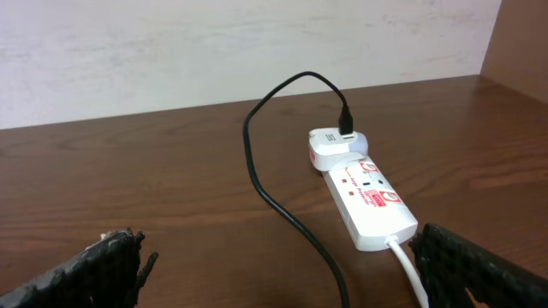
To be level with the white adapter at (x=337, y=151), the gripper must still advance 22.7 centimeters.
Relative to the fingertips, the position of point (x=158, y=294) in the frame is lower.
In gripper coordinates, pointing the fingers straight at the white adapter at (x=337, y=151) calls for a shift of 7.6 centimeters to the right and 6.3 centimeters down.
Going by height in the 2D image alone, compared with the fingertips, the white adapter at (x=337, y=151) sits higher.
